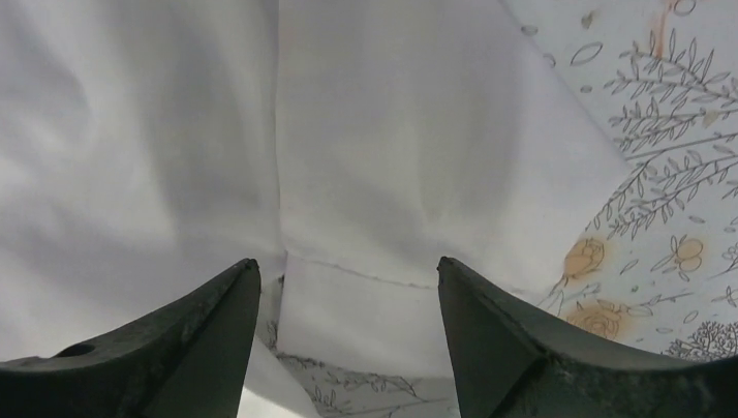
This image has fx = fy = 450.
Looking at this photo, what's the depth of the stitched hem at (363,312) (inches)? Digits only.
7

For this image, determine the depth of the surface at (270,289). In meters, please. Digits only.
0.18

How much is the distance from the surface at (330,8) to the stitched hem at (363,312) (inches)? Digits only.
5

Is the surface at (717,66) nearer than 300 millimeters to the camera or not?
yes

